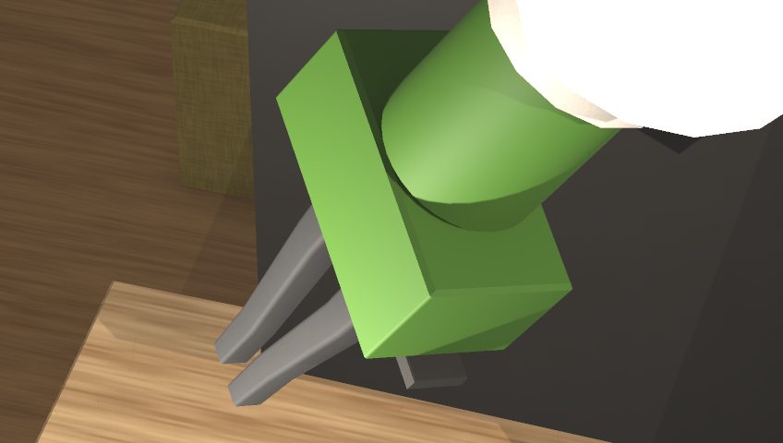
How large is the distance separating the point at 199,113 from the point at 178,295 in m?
1.118

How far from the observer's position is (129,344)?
62.32 inches

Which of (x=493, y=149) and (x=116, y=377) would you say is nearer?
(x=493, y=149)

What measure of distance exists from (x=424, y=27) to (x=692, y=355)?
0.204 metres

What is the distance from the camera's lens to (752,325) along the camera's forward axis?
1326mm

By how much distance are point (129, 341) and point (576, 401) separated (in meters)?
0.293

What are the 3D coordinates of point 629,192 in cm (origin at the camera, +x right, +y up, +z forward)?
(10.1, 1.2, 129.3)

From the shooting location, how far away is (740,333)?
1.332 meters

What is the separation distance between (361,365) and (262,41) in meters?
0.195

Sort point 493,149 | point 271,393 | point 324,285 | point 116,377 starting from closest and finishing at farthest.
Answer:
point 493,149
point 271,393
point 324,285
point 116,377

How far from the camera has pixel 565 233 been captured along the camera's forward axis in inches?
52.00

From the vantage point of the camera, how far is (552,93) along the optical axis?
3.052ft

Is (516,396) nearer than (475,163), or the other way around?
(475,163)

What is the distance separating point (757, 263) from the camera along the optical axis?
1300 millimetres

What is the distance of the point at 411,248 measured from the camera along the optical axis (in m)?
0.986

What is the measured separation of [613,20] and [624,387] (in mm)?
514

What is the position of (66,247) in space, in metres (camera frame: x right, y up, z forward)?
(-0.291, -0.024, 2.735)

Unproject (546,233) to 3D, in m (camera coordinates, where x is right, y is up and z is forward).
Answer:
(0.051, -0.004, 1.016)

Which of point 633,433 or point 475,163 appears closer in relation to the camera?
point 475,163

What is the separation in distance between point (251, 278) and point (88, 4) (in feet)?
1.345

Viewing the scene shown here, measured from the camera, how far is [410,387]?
1.020 meters

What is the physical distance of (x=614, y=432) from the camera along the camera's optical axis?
4.592ft

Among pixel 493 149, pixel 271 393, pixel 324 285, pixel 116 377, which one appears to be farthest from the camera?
pixel 116 377
